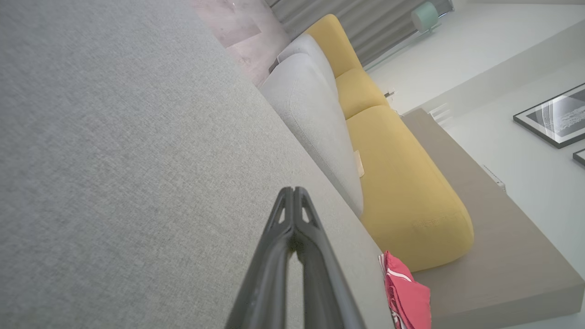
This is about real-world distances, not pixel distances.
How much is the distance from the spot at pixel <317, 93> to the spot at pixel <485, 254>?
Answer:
93.6 cm
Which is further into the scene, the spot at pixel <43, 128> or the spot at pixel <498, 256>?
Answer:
The spot at pixel <498, 256>
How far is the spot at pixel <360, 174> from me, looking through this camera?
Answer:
115.1 cm
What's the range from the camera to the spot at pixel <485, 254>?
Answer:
81.8 cm
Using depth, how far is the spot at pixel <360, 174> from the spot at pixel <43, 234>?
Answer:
114.7 cm
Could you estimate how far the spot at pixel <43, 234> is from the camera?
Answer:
10.7 cm
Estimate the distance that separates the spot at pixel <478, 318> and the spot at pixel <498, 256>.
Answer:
23.7 cm
